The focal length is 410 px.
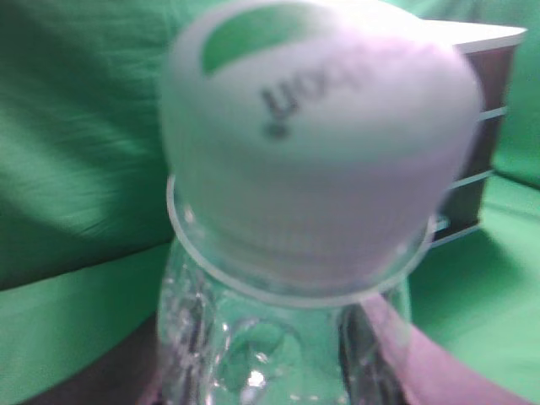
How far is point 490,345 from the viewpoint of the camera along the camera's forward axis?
18.00 inches

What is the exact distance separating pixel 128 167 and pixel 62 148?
0.289 ft

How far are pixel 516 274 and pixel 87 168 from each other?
1.966 ft

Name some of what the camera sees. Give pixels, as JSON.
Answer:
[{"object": "water bottle", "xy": [313, 169]}]

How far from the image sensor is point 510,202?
28.77 inches

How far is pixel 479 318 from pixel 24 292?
1.972ft

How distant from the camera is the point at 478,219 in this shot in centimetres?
65.5

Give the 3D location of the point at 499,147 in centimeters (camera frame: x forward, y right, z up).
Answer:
(82.6, 45.2, 8.2)

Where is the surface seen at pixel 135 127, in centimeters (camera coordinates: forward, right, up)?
(58.6, -18.9, 8.6)

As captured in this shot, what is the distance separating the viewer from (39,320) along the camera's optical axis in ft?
1.765

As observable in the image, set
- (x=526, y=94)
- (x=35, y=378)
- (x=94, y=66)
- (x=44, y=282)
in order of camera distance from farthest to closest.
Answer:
(x=526, y=94) → (x=44, y=282) → (x=94, y=66) → (x=35, y=378)

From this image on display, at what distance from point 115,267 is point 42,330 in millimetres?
132

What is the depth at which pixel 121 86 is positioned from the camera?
1.816ft

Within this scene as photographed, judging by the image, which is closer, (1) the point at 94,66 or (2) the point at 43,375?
(2) the point at 43,375

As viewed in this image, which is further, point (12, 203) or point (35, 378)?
point (12, 203)

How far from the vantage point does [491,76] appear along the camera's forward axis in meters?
0.535

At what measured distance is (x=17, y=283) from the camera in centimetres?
59.9

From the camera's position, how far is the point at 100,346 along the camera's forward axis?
494 millimetres
